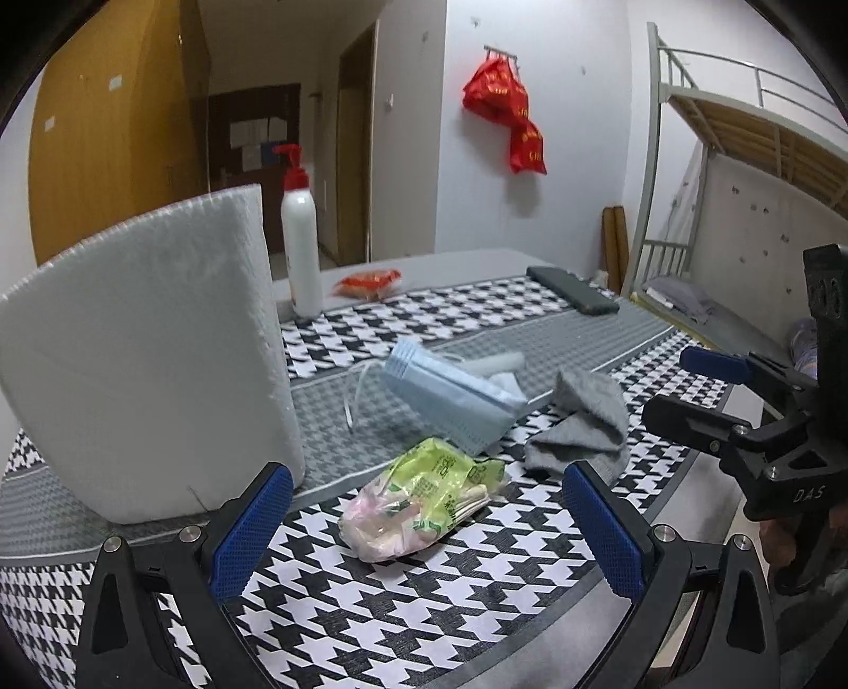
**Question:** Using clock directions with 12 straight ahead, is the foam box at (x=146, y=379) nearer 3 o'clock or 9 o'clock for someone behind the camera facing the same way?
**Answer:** 9 o'clock

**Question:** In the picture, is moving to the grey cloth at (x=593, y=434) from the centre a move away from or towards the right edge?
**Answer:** towards

